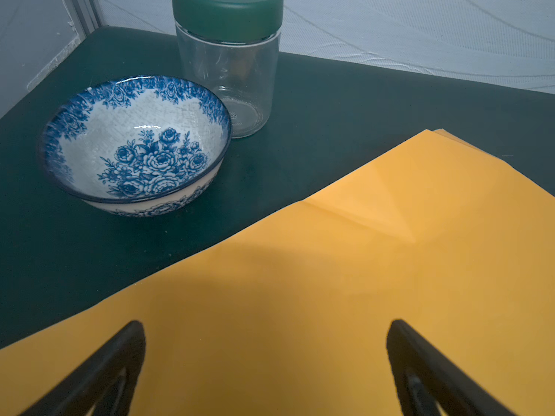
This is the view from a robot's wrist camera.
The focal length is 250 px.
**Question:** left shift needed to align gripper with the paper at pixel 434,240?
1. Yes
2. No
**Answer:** 2

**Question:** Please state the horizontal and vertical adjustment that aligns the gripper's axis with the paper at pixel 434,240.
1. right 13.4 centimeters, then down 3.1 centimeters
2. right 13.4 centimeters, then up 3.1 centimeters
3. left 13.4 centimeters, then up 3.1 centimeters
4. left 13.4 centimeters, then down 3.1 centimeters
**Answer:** 1

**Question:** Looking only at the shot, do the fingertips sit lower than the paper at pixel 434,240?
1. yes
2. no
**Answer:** 1

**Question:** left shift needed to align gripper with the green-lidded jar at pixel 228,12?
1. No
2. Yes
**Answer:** 2

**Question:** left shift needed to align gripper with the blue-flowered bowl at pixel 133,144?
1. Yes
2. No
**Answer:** 1

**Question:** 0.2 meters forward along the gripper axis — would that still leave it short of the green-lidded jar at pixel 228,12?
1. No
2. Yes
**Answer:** 1

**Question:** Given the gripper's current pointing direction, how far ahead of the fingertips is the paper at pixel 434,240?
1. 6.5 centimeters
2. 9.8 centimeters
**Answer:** 2

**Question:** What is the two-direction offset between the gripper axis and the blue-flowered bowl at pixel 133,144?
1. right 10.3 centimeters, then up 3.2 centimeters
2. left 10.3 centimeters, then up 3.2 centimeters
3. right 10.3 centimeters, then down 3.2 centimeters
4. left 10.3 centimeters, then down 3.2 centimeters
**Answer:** 2

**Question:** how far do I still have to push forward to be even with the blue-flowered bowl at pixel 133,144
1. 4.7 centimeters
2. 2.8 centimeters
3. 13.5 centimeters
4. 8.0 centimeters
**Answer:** 3

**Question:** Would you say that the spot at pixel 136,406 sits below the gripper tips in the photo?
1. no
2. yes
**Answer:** 2

